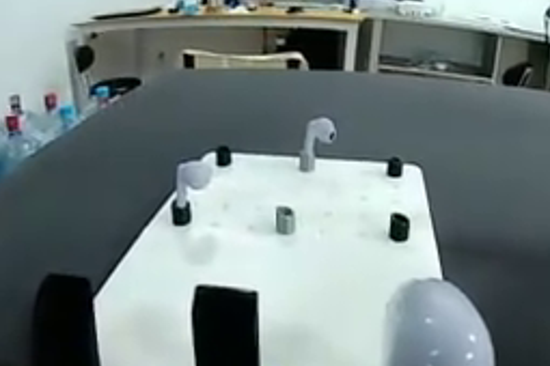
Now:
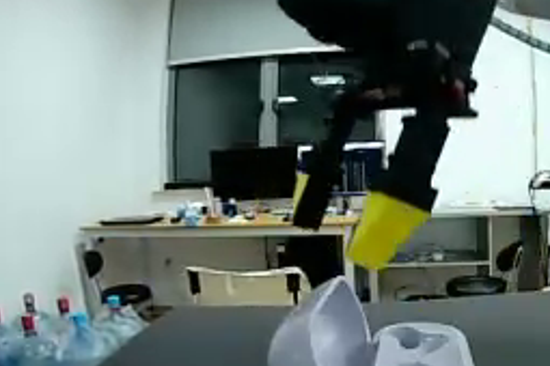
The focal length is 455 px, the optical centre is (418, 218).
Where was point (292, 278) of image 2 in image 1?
[291, 63]
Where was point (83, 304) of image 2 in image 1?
[70, 98]
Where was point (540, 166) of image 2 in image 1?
out of view
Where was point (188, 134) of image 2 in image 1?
out of view
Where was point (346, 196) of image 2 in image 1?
out of view
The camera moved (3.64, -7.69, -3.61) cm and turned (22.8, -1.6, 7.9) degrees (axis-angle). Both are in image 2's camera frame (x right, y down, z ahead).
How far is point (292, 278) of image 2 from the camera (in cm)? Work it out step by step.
Same point in image 1: (291, 63)
Lens distortion: too large to triangulate
Estimated depth ≈ 146.2 cm
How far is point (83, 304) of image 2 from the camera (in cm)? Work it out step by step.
Same point in image 1: (70, 98)
Lens distortion: too large to triangulate
Estimated depth ≈ 210.7 cm
